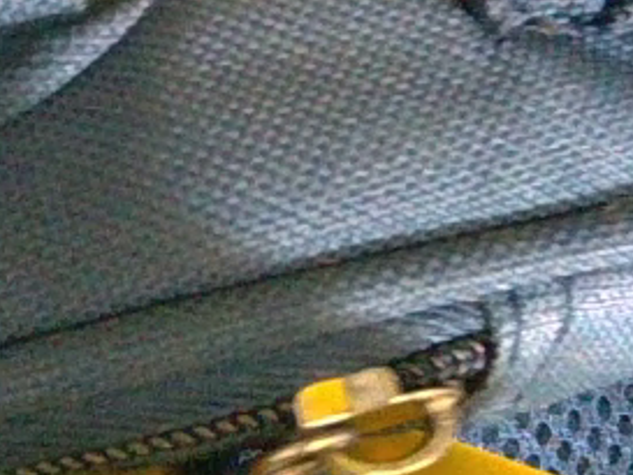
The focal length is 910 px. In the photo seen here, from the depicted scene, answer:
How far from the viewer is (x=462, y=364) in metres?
0.067

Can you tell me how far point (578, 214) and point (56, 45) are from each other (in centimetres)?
3.8

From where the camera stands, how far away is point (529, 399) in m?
0.074

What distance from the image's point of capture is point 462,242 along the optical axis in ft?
0.208

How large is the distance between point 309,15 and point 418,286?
0.79 inches

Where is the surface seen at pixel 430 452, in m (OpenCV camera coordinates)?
(0.008, 0.016, 0.073)

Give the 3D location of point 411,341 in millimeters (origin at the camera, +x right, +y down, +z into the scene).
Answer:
(6, 7, 65)

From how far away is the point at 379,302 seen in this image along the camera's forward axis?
0.061 meters

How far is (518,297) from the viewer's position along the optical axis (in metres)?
0.066

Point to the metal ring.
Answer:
(374, 439)

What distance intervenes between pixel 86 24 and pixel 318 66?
0.63 inches

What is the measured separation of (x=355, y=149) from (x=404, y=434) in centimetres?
2.5

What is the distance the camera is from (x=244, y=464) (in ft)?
0.243

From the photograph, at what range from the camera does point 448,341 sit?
66 mm

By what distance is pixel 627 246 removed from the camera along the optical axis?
6.6 centimetres
